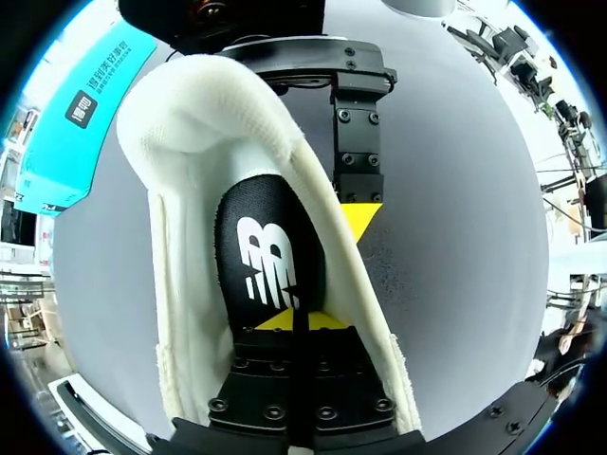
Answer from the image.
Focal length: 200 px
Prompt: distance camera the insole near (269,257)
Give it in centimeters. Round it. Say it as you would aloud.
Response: ten centimetres

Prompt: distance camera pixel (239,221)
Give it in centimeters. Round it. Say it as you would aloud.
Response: ten centimetres

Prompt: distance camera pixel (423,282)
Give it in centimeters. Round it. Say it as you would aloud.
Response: thirteen centimetres

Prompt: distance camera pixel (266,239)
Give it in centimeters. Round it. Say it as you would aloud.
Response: ten centimetres

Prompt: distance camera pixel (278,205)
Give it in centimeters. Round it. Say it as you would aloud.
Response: ten centimetres

